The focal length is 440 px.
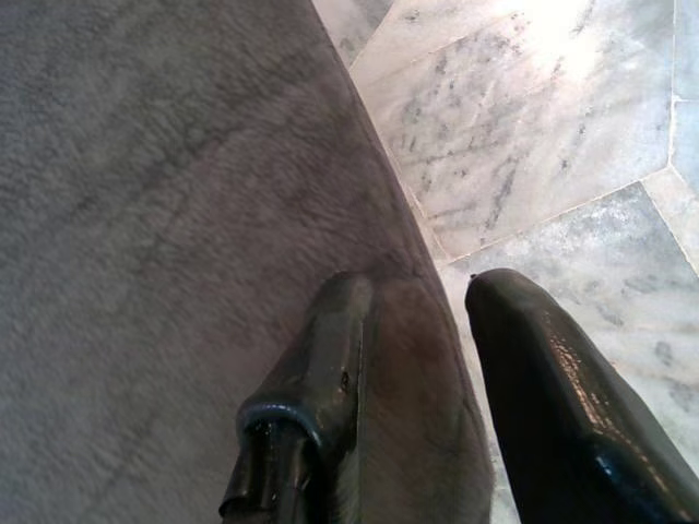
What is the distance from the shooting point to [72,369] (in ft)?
0.37

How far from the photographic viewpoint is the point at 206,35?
0.11m

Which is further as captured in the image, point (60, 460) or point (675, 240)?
point (675, 240)

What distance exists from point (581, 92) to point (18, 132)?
0.68 meters

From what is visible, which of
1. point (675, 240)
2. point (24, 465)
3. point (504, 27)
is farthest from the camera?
point (504, 27)

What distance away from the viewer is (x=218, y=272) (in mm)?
110

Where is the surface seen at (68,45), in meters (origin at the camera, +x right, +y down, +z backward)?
(-0.068, -0.052, -0.107)

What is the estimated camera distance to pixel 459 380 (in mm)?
102

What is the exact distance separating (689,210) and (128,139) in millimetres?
683

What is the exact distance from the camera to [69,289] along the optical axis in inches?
4.49

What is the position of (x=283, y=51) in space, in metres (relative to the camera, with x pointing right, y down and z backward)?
(-0.016, -0.052, -0.111)

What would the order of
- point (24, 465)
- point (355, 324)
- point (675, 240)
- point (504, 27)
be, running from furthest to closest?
point (504, 27), point (675, 240), point (24, 465), point (355, 324)

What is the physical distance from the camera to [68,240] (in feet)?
0.37

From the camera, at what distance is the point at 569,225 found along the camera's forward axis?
23.37 inches

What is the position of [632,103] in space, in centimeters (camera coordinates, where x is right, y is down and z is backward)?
(39.3, -21.2, -60.0)

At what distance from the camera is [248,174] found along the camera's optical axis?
11.1 centimetres

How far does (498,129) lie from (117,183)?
606 millimetres

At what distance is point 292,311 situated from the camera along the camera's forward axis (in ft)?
0.36

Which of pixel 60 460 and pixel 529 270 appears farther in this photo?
pixel 529 270

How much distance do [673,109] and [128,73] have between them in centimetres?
70.9

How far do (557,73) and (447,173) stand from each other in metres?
0.21

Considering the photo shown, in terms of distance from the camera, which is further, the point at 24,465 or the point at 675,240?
the point at 675,240

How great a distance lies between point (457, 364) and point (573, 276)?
0.56m
